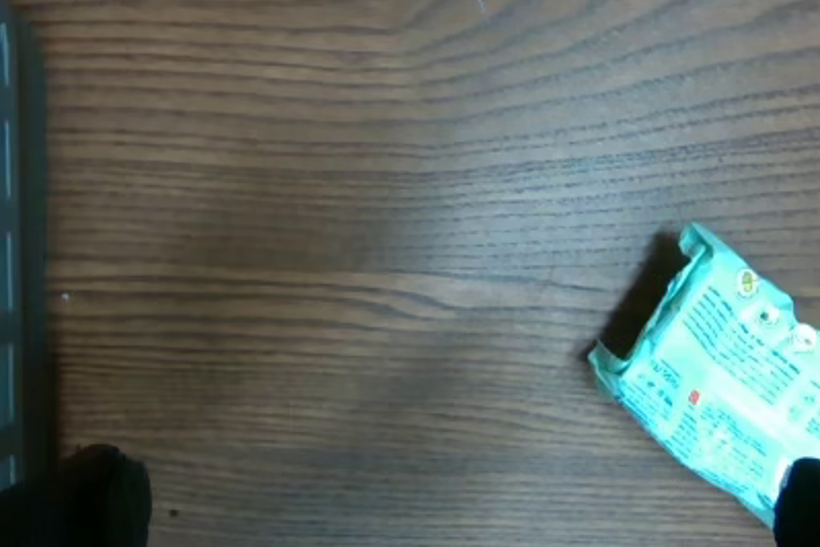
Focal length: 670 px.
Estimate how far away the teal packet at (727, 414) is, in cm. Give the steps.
Physical size ≈ 6.8 cm
Endpoints: (688, 466), (799, 323)
Size in pixels = √((799 - 688)² + (466 - 323)²) = 181 px
Distance = focal length × physical size / size in pixels = 670 × 6.8 / 181 = 25.2 cm
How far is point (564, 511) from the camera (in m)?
0.270
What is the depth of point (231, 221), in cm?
26.4
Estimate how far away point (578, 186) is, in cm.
27.0
